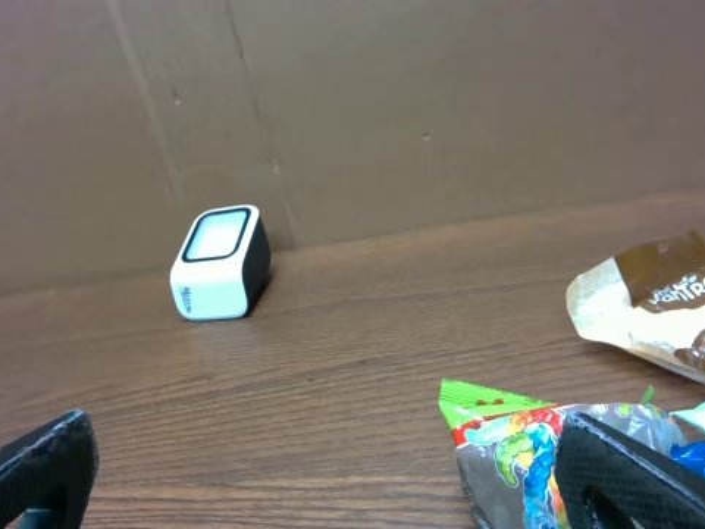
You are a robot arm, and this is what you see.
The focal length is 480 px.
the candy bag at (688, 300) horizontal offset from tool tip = 25 cm to the right
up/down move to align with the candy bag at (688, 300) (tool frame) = 9 cm down
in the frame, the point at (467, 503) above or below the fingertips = below
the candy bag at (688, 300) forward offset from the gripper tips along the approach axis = 21 cm
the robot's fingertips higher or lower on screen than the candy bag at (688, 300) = lower
